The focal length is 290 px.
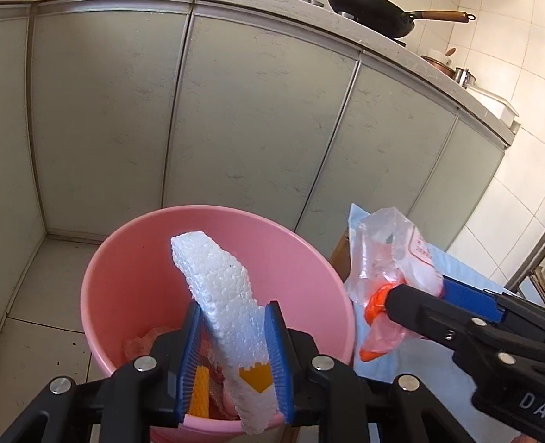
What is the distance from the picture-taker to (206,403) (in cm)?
25.0

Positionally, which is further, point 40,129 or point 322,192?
point 322,192

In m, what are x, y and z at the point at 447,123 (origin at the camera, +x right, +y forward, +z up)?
(0.553, 0.732, 0.308)

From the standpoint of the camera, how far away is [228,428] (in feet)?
0.422

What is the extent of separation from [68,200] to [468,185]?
134.9 cm

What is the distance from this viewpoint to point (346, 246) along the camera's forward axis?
1.193 ft

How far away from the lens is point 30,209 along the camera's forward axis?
0.570 metres

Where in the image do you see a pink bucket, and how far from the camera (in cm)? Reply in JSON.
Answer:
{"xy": [126, 276], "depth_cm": 24.3}

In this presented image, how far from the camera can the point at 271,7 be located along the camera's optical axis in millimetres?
475

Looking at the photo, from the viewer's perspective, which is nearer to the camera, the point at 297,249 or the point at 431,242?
the point at 297,249

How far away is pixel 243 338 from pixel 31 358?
0.684 m

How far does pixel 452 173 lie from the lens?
855 mm

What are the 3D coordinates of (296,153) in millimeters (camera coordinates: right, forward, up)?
(62, 716, 173)

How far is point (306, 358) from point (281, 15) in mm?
634

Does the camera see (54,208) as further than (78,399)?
Yes

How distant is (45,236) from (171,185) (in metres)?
0.461

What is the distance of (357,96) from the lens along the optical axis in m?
0.648

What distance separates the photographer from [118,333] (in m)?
0.232
